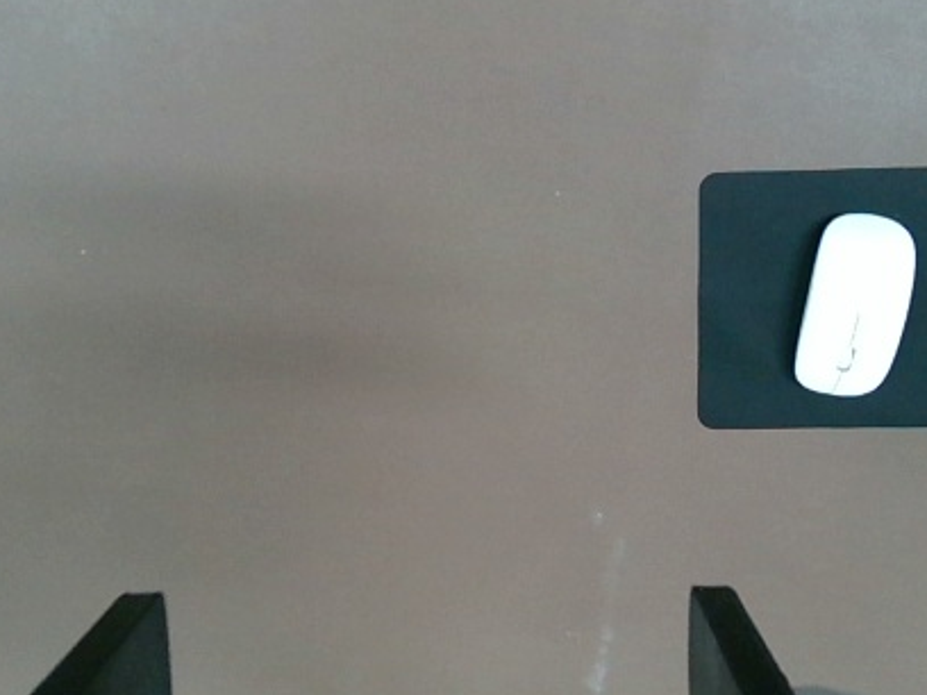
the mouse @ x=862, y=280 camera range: 51.2 cm
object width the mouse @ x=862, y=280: 5.6 cm
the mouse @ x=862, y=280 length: 11.1 cm
